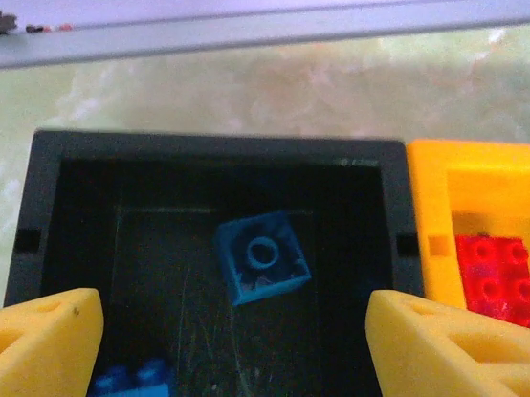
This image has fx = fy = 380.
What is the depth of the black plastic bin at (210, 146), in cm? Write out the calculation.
Actual span ≈ 11.8 cm
Edges: (11, 261), (420, 273)
Span in the image = √((420 − 11)² + (273 − 261)²) = 409 px
Distance from the camera = focal length × actual span ÷ span in the image = 380 × 11.8 ÷ 409 = 11.0 cm
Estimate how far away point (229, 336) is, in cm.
17.3
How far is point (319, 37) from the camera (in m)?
0.237
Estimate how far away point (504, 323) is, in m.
0.071
